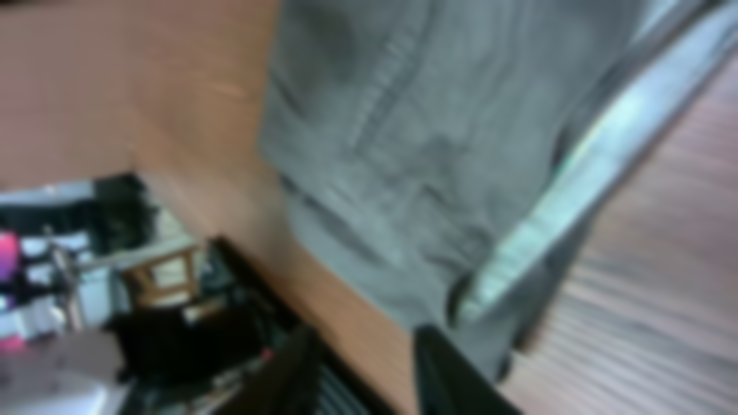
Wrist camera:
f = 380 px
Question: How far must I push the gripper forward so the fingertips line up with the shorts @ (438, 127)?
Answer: Approximately 16.9 centimeters.

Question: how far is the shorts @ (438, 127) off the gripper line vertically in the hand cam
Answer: Offset is 1.7 centimeters up.

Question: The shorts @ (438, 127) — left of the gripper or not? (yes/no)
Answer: no

